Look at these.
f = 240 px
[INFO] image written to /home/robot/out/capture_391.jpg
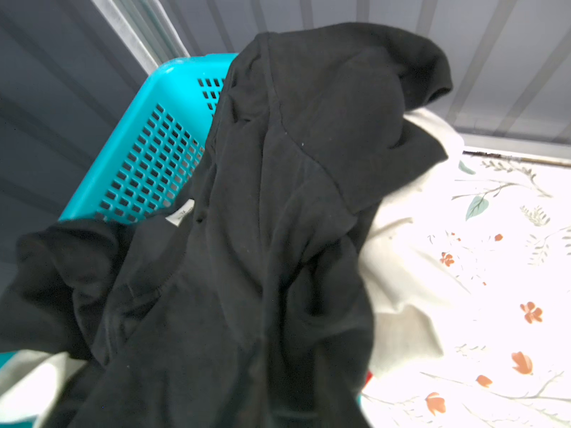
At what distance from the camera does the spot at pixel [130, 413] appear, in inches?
5.8

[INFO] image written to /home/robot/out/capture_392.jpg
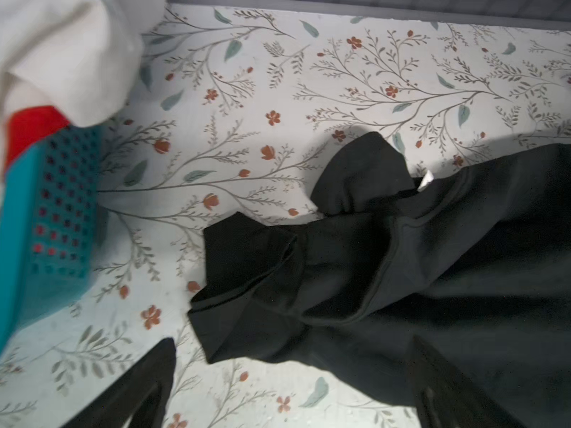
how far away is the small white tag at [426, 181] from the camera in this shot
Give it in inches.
9.6

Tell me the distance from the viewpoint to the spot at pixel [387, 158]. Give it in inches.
8.9

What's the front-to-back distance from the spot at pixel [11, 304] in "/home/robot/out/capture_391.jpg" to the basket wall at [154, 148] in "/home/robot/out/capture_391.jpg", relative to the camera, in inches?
3.4

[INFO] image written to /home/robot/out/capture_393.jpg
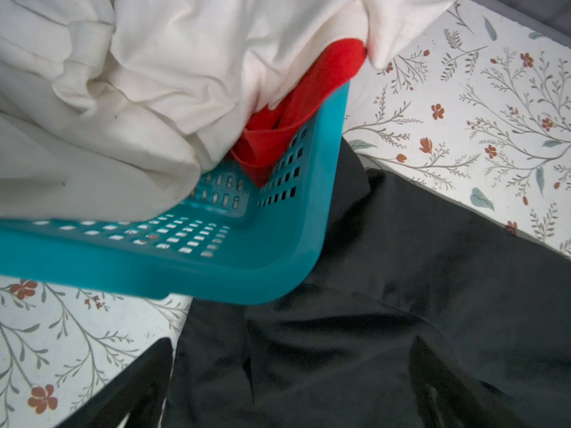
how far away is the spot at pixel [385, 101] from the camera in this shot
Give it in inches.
9.7

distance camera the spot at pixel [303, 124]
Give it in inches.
5.3

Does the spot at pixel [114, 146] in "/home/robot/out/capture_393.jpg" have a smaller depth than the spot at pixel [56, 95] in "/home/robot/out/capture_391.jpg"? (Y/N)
Y

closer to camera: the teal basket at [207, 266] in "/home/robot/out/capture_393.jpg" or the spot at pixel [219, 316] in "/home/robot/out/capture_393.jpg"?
teal basket at [207, 266] in "/home/robot/out/capture_393.jpg"

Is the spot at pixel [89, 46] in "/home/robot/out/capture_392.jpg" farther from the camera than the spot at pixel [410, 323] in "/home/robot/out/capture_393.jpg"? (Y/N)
N

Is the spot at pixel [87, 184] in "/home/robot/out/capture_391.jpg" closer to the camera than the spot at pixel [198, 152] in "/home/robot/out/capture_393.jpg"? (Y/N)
N

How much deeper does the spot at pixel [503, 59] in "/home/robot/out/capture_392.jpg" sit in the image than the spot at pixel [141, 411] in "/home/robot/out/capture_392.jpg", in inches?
9.2

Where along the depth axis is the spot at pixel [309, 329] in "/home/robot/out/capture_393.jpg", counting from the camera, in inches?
8.0

